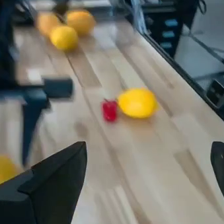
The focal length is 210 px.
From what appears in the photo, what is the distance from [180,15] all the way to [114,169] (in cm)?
63.9

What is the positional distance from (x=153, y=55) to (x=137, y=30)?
0.13m

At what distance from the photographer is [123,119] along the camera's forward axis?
372 millimetres

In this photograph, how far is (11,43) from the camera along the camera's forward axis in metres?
0.25

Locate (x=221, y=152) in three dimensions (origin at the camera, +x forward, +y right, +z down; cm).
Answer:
(9.1, 4.9, 1.8)

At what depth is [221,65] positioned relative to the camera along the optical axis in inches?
80.69

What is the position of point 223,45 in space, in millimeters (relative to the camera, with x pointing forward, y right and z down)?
(2343, 1273, -767)

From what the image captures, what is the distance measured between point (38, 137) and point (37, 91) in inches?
4.82

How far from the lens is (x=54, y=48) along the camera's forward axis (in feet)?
1.73

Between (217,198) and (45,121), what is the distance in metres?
0.28

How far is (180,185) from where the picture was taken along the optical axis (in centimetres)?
28.6

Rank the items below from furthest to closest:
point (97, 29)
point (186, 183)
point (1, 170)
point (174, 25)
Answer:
point (174, 25), point (97, 29), point (186, 183), point (1, 170)

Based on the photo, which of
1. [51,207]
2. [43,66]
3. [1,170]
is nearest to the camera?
[51,207]

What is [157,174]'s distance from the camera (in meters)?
0.30

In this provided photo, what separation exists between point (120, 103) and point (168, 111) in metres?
0.10

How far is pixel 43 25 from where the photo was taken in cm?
51.8

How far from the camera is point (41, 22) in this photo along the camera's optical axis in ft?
1.71

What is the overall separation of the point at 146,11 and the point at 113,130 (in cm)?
49.2

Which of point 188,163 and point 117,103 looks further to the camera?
point 117,103

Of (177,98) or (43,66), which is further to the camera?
(43,66)

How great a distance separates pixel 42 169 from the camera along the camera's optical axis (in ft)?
0.25

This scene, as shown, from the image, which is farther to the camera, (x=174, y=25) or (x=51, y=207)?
(x=174, y=25)

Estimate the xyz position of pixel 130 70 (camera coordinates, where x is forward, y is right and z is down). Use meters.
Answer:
(0.480, 0.043, -0.093)
